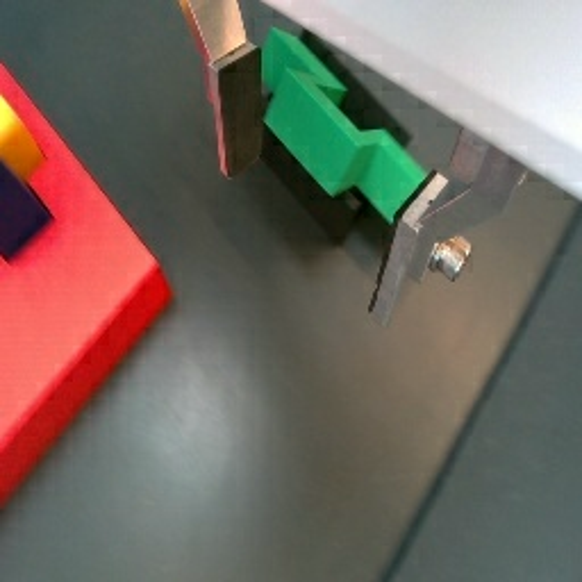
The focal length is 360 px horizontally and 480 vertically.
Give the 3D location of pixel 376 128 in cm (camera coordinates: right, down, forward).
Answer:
(7.9, -10.6, 30.4)

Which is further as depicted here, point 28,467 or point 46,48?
point 46,48

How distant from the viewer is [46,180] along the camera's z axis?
0.233m

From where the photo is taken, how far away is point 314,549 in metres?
0.244

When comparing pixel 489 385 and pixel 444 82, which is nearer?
pixel 444 82

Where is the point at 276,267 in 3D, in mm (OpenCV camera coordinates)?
(-6, -16, 292)

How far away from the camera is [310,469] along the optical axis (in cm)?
25.7

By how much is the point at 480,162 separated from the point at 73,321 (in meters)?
0.219

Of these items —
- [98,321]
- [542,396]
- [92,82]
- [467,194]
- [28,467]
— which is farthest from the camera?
[92,82]

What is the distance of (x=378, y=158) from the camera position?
0.264 m

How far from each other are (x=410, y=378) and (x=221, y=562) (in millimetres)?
171

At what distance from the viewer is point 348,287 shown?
29.4 centimetres

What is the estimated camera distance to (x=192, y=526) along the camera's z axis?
0.789 ft

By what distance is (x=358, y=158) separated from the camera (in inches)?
9.08

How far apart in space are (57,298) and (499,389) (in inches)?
12.41

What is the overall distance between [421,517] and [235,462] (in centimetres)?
13.8

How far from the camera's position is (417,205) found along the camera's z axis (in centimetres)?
10.5

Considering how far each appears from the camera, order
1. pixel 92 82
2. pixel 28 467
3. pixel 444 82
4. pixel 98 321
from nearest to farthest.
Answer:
pixel 444 82
pixel 98 321
pixel 28 467
pixel 92 82

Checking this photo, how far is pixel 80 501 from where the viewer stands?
23.7 cm

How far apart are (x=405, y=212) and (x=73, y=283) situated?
0.662ft

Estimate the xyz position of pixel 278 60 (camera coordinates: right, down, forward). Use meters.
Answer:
(-0.004, -0.140, 0.283)

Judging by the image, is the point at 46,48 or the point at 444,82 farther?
the point at 46,48

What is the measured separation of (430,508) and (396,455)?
0.111 feet
